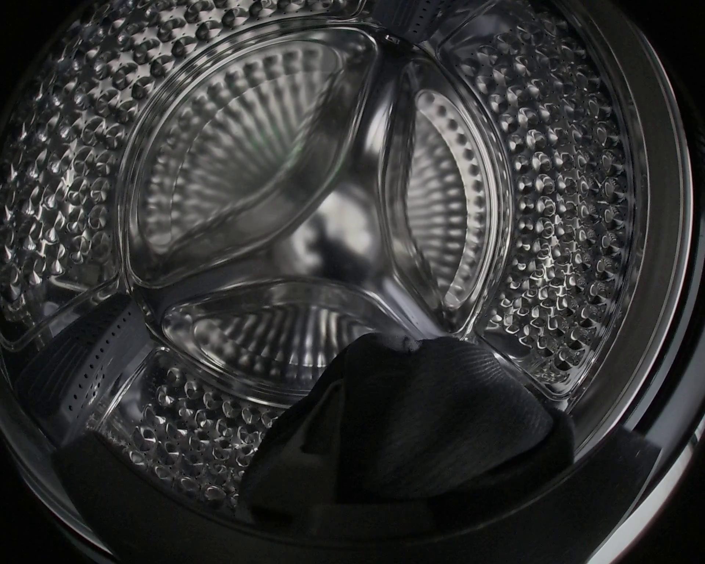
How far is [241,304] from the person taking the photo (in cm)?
19.4

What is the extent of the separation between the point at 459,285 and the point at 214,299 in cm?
32.2

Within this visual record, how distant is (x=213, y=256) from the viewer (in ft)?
0.554

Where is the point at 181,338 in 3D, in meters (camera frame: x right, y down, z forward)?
(-0.219, 0.073, 0.187)

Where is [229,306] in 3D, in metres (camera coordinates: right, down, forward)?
(-0.140, 0.029, 0.194)

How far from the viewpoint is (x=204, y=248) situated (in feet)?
0.538

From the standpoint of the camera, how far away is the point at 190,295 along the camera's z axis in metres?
0.181

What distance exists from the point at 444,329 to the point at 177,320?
36.6cm

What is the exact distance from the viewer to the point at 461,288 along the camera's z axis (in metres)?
0.259

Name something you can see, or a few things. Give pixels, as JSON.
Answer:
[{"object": "drum", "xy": [242, 162]}]

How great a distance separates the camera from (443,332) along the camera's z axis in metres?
0.259

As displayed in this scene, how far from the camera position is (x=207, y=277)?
6.97 inches

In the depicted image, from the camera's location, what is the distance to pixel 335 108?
139 millimetres
